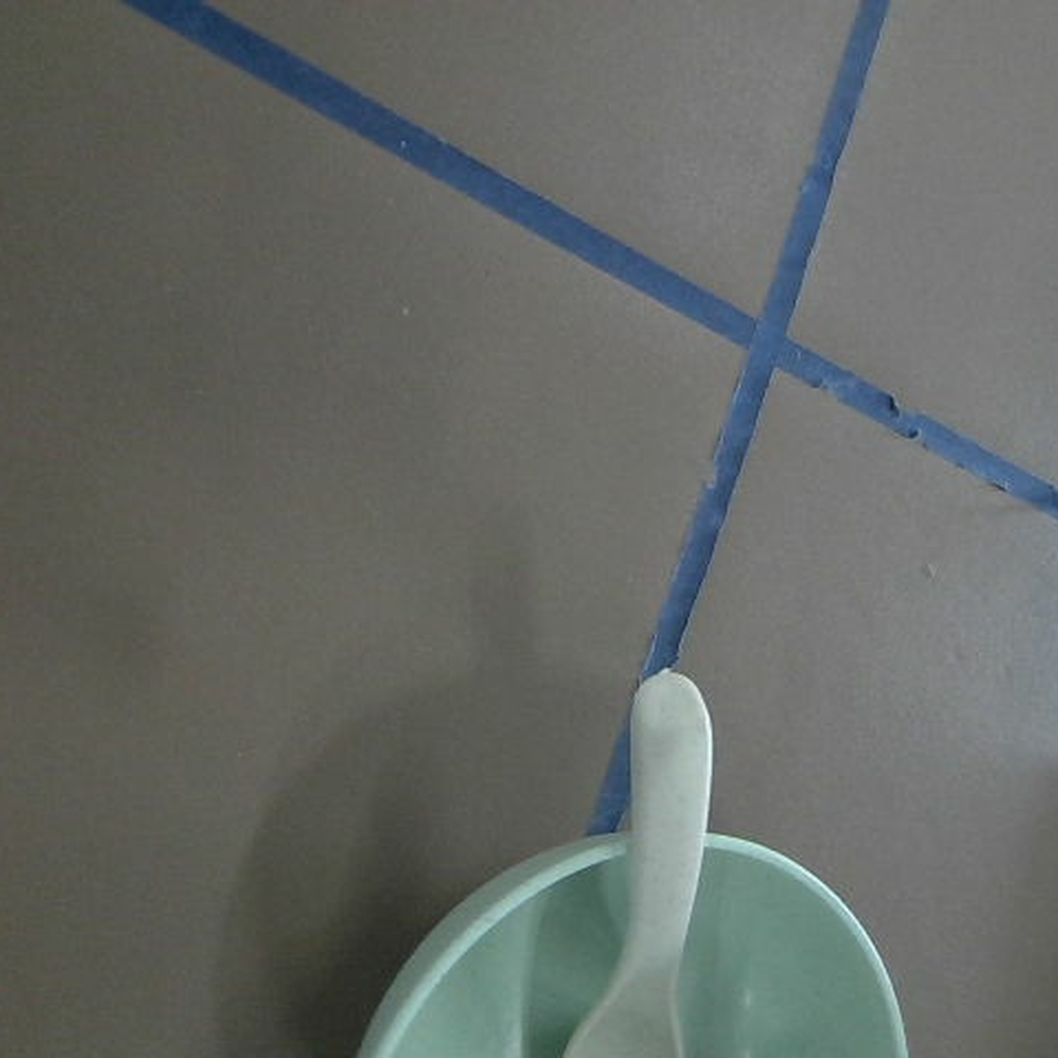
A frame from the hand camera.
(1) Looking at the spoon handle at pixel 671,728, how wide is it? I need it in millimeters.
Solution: approx. 16 mm
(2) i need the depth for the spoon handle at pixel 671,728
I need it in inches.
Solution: approx. 9.3 in
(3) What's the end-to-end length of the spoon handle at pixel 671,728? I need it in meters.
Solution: approx. 0.074 m
